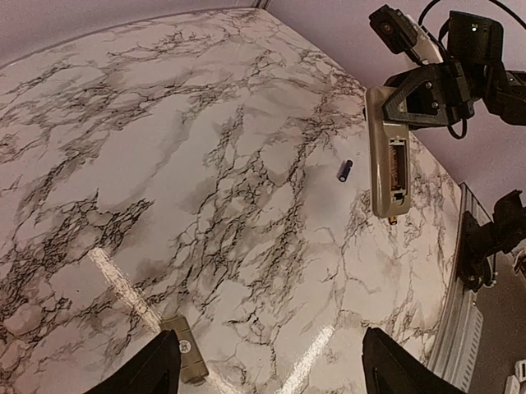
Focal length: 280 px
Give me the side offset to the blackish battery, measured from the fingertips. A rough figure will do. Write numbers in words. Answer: eleven centimetres right
